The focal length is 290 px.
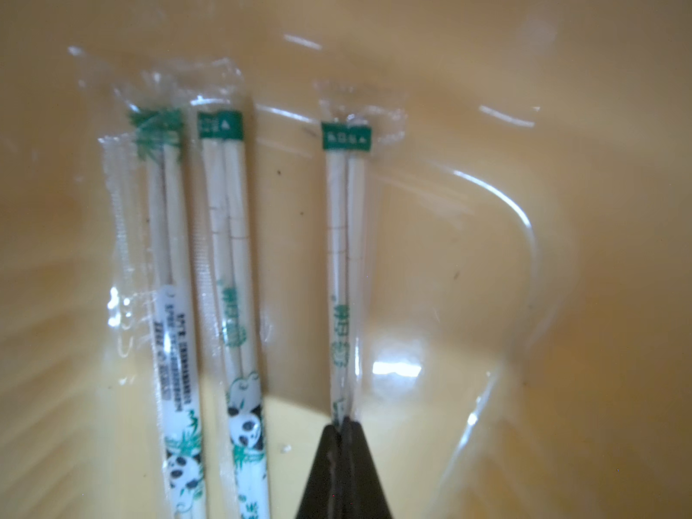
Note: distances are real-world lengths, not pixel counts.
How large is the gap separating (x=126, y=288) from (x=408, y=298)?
9.3 cm

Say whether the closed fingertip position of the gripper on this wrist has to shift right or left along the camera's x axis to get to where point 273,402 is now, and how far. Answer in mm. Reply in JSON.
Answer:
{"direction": "left", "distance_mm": 27}

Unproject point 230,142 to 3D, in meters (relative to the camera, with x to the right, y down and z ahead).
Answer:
(-0.032, -0.030, 0.080)

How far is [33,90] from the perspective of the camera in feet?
0.233

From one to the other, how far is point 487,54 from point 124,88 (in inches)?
3.68

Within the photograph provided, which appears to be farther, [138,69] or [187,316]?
[187,316]

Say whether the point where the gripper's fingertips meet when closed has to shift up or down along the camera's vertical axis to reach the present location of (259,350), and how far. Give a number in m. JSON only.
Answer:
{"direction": "up", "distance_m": 0.021}

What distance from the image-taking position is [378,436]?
11.2 centimetres

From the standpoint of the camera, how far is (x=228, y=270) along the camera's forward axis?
9.2cm

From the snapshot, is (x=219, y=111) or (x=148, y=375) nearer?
(x=219, y=111)

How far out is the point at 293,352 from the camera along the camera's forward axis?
0.337 ft

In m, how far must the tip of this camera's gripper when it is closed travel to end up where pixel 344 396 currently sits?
0.011

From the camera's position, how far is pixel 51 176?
0.079 metres

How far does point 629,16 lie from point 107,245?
15.3cm

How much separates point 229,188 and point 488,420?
0.120 meters

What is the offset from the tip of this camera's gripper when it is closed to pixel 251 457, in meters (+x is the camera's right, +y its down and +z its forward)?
(-0.035, 0.018, 0.014)

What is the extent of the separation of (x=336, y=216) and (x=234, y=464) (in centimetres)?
9.7

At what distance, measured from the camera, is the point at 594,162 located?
78 millimetres

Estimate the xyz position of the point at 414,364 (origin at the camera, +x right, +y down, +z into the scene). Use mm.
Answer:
(24, 35, 103)

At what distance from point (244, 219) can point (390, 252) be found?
1.81 inches

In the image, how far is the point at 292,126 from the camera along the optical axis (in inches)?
3.25

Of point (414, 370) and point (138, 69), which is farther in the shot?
point (414, 370)

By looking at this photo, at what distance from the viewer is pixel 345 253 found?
93 mm

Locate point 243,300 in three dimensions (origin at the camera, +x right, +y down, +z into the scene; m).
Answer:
(-0.033, 0.013, 0.095)

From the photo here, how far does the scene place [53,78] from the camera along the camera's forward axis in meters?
0.072
